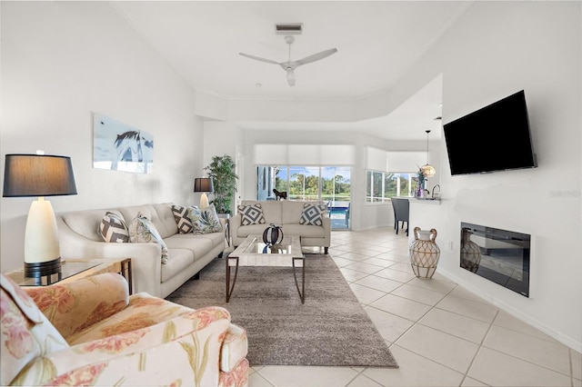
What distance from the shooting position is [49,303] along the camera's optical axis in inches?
49.4

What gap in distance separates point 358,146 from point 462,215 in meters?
4.55

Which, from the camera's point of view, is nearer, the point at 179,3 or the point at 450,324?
the point at 450,324

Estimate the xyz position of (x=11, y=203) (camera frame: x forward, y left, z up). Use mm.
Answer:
(2086, 2120, -72)

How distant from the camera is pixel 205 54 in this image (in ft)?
13.9

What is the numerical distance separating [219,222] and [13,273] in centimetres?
248

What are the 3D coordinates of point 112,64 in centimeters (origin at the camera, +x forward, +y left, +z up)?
(320, 208, 151)

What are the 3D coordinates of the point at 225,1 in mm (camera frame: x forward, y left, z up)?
(3023, 715, 2114)

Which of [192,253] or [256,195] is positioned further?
[256,195]

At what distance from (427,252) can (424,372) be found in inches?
75.6

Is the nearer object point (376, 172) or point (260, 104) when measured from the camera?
point (260, 104)

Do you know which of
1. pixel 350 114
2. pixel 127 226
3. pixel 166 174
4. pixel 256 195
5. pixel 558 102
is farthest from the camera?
pixel 256 195

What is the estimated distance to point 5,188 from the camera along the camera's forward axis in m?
1.62

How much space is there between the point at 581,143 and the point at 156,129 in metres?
4.78

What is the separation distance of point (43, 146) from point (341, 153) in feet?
20.7

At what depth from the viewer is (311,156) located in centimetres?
753

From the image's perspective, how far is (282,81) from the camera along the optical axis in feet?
17.2

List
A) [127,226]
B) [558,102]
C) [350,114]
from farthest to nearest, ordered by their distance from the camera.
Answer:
1. [350,114]
2. [127,226]
3. [558,102]

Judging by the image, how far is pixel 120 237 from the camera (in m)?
2.47

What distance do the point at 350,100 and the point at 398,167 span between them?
322cm

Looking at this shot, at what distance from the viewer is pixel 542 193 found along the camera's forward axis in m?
2.22

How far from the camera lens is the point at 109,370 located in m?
0.86

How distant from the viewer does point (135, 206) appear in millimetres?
3375
